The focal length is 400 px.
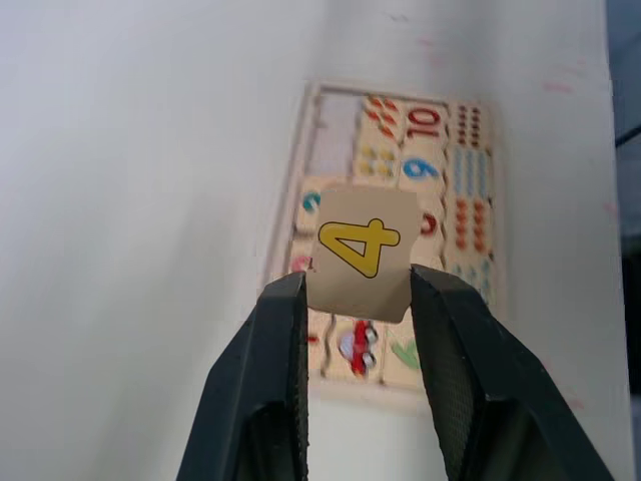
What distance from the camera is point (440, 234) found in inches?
8.79

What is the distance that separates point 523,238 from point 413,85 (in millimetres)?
126

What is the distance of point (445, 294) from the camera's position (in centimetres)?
7.8

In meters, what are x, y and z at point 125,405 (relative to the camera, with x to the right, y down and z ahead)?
(-0.094, 0.080, 0.188)

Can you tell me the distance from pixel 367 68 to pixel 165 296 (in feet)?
0.66

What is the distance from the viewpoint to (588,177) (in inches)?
9.67

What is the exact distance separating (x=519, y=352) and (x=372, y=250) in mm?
43

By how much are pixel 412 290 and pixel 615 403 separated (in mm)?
174

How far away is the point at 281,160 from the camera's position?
24.3cm

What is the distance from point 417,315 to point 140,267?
17.2 centimetres

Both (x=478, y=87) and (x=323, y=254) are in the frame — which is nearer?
(x=323, y=254)

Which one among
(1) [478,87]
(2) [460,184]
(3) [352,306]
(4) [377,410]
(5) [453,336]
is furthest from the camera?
(1) [478,87]

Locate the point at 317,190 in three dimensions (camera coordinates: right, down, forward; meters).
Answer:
(-0.001, -0.029, 0.231)

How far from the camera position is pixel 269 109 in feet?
0.85

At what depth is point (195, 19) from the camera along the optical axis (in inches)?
11.47

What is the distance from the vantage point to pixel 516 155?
25.1 cm

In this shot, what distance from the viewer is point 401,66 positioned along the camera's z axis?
27.7 cm

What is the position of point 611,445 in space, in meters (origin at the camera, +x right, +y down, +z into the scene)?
(0.141, 0.099, 0.188)

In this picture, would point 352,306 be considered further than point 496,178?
No

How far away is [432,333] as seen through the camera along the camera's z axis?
0.272 ft

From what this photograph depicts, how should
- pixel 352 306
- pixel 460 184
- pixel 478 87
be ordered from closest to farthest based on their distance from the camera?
pixel 352 306 < pixel 460 184 < pixel 478 87

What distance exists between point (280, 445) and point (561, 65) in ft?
1.07

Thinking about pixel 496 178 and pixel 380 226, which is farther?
pixel 496 178
